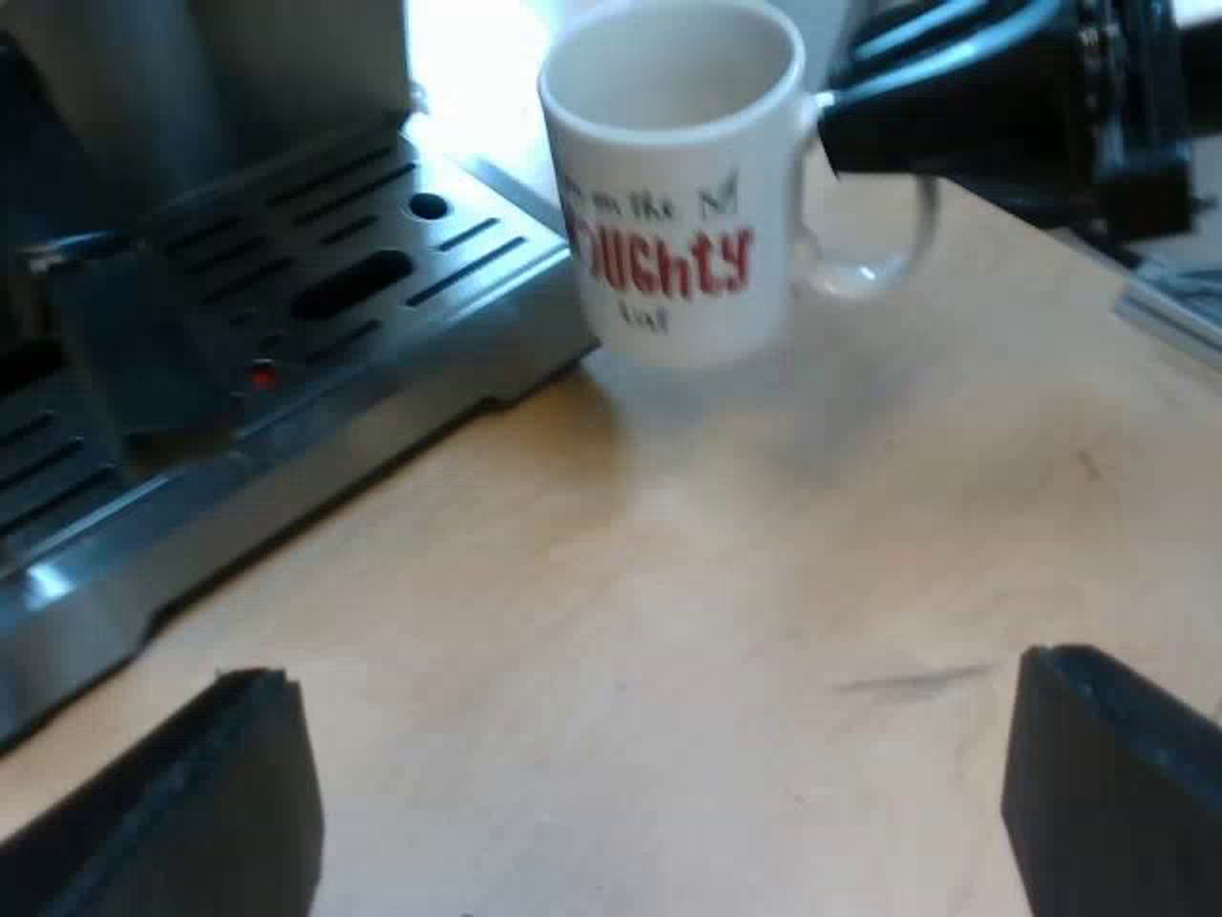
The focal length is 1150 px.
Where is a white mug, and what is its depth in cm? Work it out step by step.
Pixel: (680, 199)
Opposite edges: (561, 203), (804, 155)
Size in pixels = sqrt((804 - 561)**2 + (203 - 155)**2) = 248 px
Real size ~ 7.5 cm
Depth = focal length * real size / size in pixels = 1150 * 7.5 / 248 = 34.8 cm
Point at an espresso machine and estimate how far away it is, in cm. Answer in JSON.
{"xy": [260, 291], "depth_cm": 43.0}
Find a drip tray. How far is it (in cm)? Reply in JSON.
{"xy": [375, 297], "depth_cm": 43.8}
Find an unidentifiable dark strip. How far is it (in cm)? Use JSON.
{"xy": [482, 262], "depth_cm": 46.1}
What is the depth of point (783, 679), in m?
0.421
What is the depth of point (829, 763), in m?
0.400
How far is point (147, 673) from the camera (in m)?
0.380
